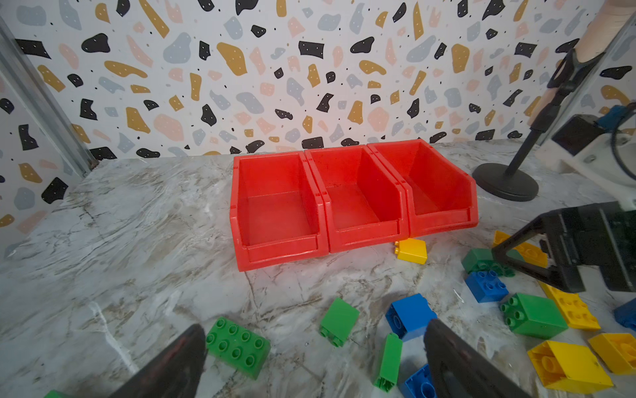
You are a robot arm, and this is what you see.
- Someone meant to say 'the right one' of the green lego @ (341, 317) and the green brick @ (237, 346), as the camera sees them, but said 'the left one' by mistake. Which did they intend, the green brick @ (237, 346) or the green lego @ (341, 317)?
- The green lego
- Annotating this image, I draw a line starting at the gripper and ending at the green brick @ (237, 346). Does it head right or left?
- Left
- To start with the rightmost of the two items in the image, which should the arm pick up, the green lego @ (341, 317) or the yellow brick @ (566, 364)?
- The yellow brick
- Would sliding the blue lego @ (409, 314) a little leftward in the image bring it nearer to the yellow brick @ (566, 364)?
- No
